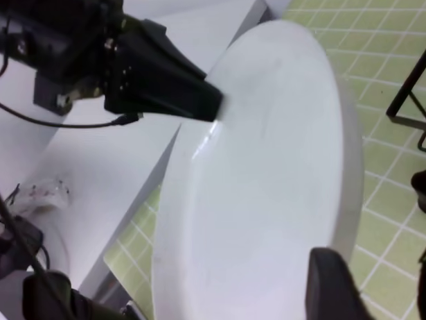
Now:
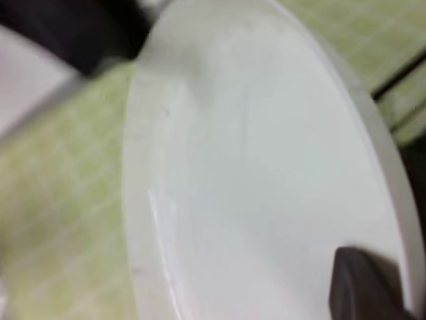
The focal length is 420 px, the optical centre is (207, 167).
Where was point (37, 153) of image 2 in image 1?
[153, 229]
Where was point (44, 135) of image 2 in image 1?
[155, 214]
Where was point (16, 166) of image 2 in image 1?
[140, 245]
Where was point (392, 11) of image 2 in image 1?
[418, 18]
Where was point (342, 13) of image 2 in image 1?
[374, 35]
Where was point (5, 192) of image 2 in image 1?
[137, 268]
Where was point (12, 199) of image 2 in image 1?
[143, 272]
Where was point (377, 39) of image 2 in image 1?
[412, 47]
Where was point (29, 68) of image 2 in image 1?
[129, 165]
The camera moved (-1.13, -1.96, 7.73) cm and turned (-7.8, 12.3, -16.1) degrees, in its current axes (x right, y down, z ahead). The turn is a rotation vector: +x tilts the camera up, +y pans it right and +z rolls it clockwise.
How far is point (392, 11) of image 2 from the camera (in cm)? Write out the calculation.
In image 1: (418, 18)
Lens distortion: small
With the camera's turn undone = (418, 18) rotated by (7.8, -12.3, 16.1) degrees = (361, 19)
Disparity in x = 361 - 392 = -31 px
Pixels from centre = 361 - 207 = 154 px
Depth = (focal length × move right - pixels from centre × move ahead) / disparity = (420 × (-1.13) - 154 × 7.73) / (-31) = (-474.6 - 1190.42) / (-31) = -1665.02 / (-31) = 53.7 cm
